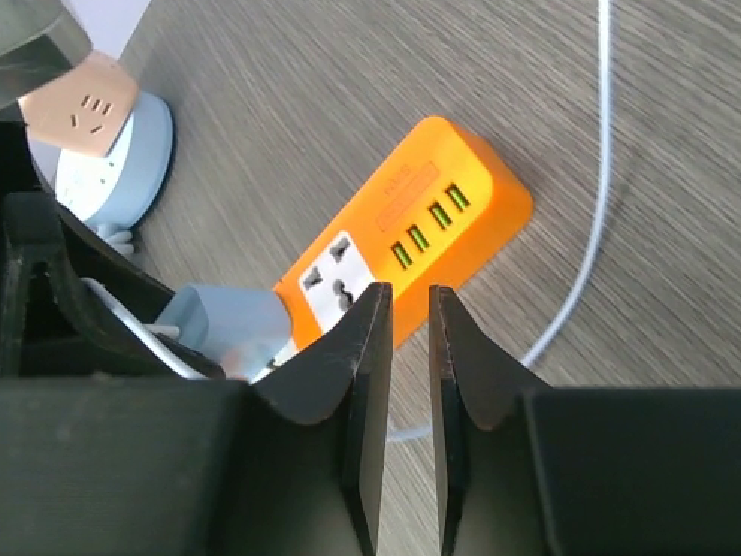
Left/right offset of the beige socket at (79, 112) with respect to the end effector, in cm? -> Around 20.0 centimeters to the left.
How far forward is the beige socket at (79, 112), measured from the fingertips along where the gripper points, in cm? -> About 19.1 centimeters.
